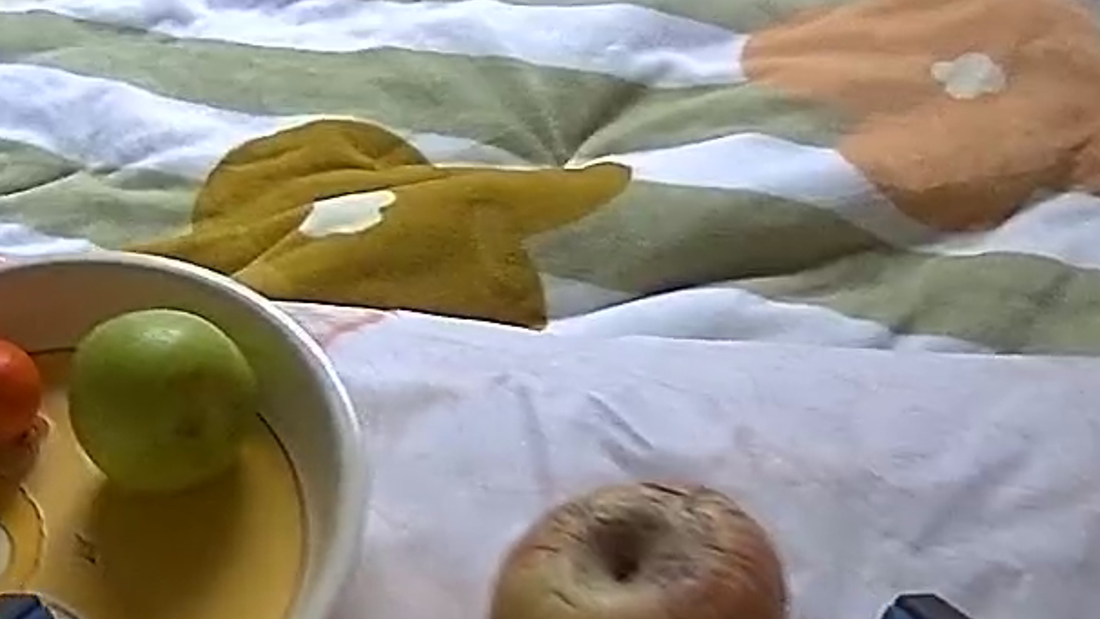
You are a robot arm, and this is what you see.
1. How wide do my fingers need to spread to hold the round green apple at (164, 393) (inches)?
Approx. 2.1 in.
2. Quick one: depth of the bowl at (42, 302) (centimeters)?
Approx. 43.4 cm.
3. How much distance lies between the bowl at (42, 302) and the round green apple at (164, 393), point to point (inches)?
Approx. 3.4 in.
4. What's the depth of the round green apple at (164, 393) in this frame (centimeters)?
Approx. 37.2 cm.
